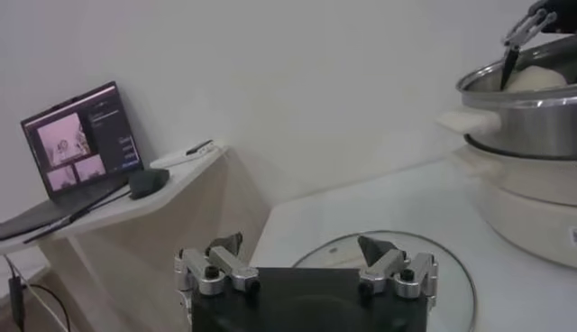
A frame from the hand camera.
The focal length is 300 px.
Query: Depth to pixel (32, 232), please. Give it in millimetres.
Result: 587 mm
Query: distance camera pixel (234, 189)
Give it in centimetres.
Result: 83.8 cm
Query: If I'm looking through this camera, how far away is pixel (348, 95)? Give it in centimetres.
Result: 70.7 cm
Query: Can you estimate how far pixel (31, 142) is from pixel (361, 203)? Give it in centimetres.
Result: 98.3 cm
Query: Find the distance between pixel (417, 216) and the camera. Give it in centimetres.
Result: 54.3 cm
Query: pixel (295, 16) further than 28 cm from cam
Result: yes
